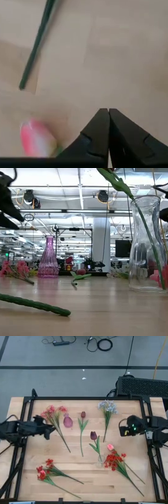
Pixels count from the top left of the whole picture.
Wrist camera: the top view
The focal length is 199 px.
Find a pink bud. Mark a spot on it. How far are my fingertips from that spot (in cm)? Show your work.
Where the fingertips would meet: at (109, 115), depth ≈ 10.9 cm
Pink bud: at (36, 138), depth ≈ 19.5 cm
Ahead = object depth - fingertip depth = 19.5 - 10.9 = 8.6 cm
Right of the fingertips ≈ -6.3 cm
Down from the fingertips ≈ 3.7 cm
Total distance = √(ahead² + right² + down²) = √(8.6² + (-6.3)² + 3.7²) = 11.3 cm
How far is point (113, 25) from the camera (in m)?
0.17
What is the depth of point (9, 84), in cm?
23.6
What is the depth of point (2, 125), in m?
0.25
